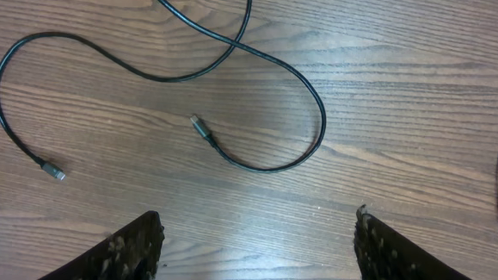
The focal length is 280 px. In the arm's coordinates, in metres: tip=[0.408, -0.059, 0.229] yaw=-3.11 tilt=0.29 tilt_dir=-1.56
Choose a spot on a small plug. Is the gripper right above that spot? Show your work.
Small plug: at (52, 170)
Spot straight below the gripper: (258, 123)
Gap right in the picture ≈ -0.251 m
Gap up in the picture ≈ -0.061 m
Picture right, in the arm's axes = (cos(yaw), sin(yaw)) = (cos(-3.11), sin(-3.11)) = (-1.000, -0.032)
Picture up, in the arm's axes = (-sin(yaw), cos(yaw)) = (0.032, -1.000)
Move = gap right × picture right + gap up × picture up = -0.251 × (-1.000, -0.032) + (-0.061) × (0.032, -1.000) = (0.249, 0.069) m
New position = tip + move = (0.408, -0.059) + (0.249, 0.069) = (0.657, 0.010) m
Distance to move = √(0.249² + 0.069²) = 0.258 m
Lined up (within 0.02 m)? 0.258 ≥ 0.02, so no
